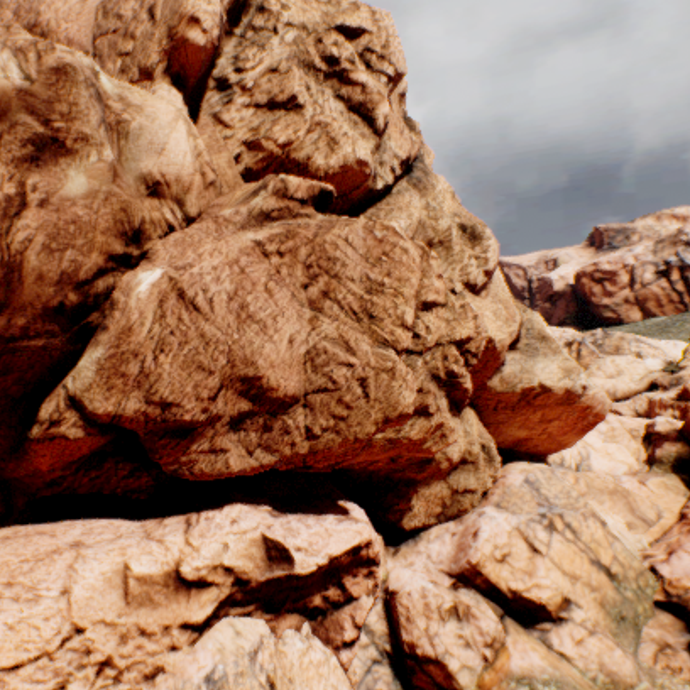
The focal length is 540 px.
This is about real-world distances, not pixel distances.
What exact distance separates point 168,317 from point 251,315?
7.71 ft

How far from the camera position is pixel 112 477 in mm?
16903

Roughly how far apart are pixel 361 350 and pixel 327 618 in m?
9.92

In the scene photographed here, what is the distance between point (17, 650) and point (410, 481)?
607 inches

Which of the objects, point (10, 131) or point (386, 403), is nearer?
point (10, 131)

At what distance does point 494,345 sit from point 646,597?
439 inches

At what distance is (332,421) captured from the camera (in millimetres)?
16678

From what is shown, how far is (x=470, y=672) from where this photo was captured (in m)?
19.0

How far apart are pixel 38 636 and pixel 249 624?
6310mm

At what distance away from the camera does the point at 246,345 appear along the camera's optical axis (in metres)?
15.3

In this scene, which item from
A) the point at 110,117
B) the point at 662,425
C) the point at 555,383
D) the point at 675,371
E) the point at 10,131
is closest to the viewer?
the point at 10,131

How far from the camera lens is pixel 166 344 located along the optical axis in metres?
14.7

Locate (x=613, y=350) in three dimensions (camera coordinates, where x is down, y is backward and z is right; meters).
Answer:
(0.47, -60.60, 28.08)

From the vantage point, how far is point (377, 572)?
801 inches

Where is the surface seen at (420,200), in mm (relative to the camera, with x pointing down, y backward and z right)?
(-6333, -23774, 3171)

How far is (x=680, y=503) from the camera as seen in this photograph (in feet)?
93.6

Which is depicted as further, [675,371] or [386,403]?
[675,371]

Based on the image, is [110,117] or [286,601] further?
[286,601]

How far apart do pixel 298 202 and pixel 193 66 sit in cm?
640

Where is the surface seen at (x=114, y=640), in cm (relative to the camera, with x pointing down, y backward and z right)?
(751, -1353, -593)

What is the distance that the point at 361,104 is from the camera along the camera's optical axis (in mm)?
21728

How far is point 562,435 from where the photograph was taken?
85.2ft

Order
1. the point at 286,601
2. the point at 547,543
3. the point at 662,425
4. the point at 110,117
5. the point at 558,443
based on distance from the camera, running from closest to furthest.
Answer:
the point at 110,117
the point at 286,601
the point at 547,543
the point at 558,443
the point at 662,425
